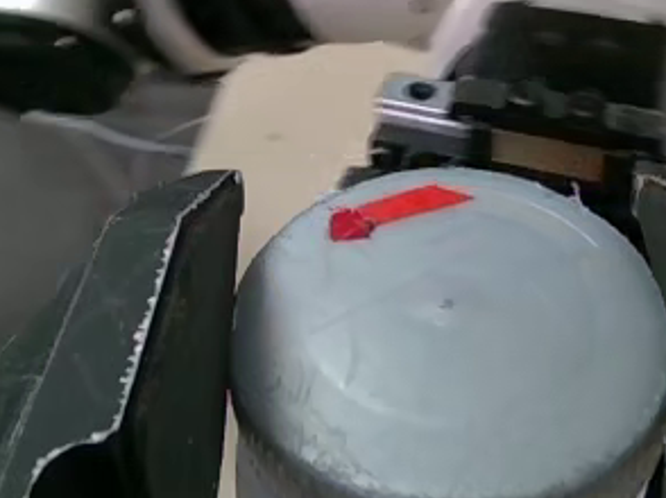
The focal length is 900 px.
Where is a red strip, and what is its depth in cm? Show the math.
Position in the image: (349, 225)
Edge pixels: (330, 229), (465, 192)
Size in the image = sqrt((465 - 330)^2 + (229 - 192)^2) = 140 px
Real size: about 1.6 cm
Distance from the camera = focal length * real size / size in the image = 900 * 1.6 / 140 = 10.3 cm
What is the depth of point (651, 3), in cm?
15.0
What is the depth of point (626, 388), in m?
0.082
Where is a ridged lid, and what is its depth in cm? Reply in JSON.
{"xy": [456, 376], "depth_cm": 8.3}
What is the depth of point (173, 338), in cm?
7.1
